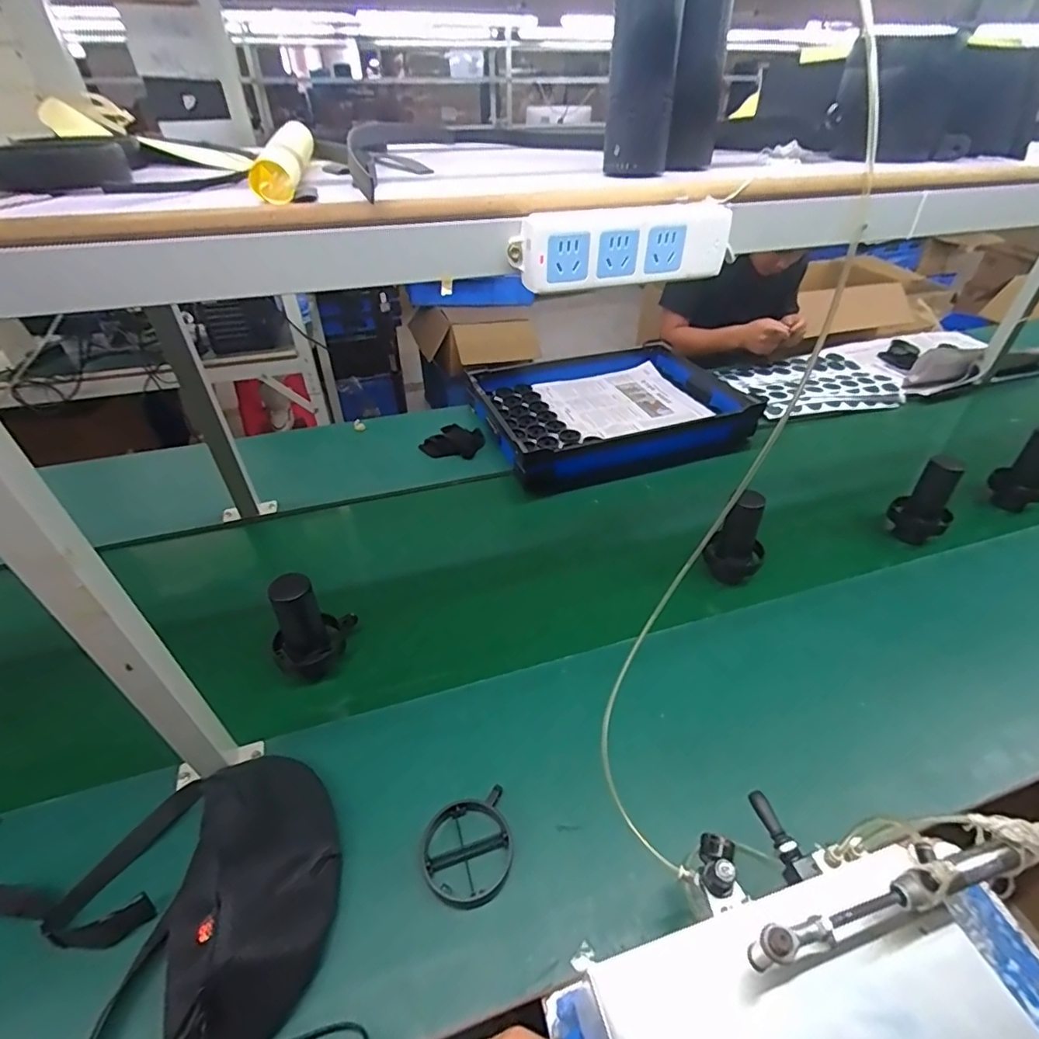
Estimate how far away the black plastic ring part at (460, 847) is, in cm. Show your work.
Opposite edges: (466, 799), (466, 910)
Real span ≈ 12.4 cm
Span in the image = 910 − 799 = 111 px
Focal length ≈ 520 px
Depth = focal length × real span ÷ span in the image = 520 × 12.4 ÷ 111 = 58.1 cm
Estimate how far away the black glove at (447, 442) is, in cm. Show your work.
Opposite edges: (423, 441), (485, 443)
Real span ≈ 14.6 cm
Span in the image = √((485 − 423)² + (443 − 441)²) = 62 px
Depth = focal length × real span ÷ span in the image = 520 × 14.6 ÷ 62 = 122.5 cm
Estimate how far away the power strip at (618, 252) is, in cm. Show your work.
Opposite edges: (507, 256), (729, 239)
Real span ≈ 17.8 cm
Span in the image = √((729 − 507)² + (256 − 239)²) = 223 px
Depth = focal length × real span ÷ span in the image = 520 × 17.8 ÷ 223 = 41.5 cm
